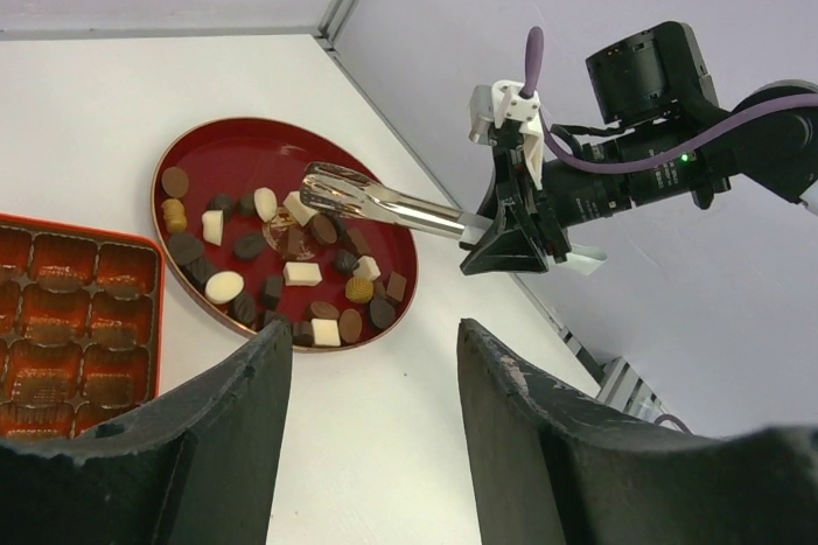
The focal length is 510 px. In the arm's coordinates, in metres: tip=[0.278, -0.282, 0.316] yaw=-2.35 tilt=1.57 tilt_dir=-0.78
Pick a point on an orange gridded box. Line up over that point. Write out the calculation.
Orange gridded box: at (20, 299)
Going straight down, the gripper lands at: (171, 532)
Offset right in the image ≈ -0.141 m
Offset up in the image ≈ 0.123 m
Image right, in the arm's axes = (cos(yaw), sin(yaw)) = (cos(-2.35), sin(-2.35)) = (-0.703, -0.711)
Image up, in the arm's axes = (-sin(yaw), cos(yaw)) = (0.711, -0.703)
Move = offset right × image right + offset up × image up = -0.141 × (-0.703, -0.711) + 0.123 × (0.711, -0.703) = (0.187, 0.014) m
Target = tip + move = (0.278, -0.282) + (0.187, 0.014) = (0.465, -0.268) m
Length of the move = √(0.187² + 0.014²) = 0.188 m
Lined up to begin with (within 0.02 m)? 0.188 ≥ 0.02, so no
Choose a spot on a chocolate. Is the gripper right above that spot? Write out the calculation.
Chocolate: at (250, 244)
Going straight down, the gripper lands at: (171, 532)
Offset right in the image ≈ 0.009 m
Offset up in the image ≈ 0.255 m
Image right, in the arm's axes = (cos(yaw), sin(yaw)) = (cos(-2.35), sin(-2.35)) = (-0.703, -0.711)
Image up, in the arm's axes = (-sin(yaw), cos(yaw)) = (0.711, -0.703)
Move = offset right × image right + offset up × image up = 0.009 × (-0.703, -0.711) + 0.255 × (0.711, -0.703) = (0.175, -0.186) m
Target = tip + move = (0.278, -0.282) + (0.175, -0.186) = (0.453, -0.468) m
Length of the move = √(0.175² + (-0.186)²) = 0.255 m
Lined up (within 0.02 m)? 0.255 ≥ 0.02, so no
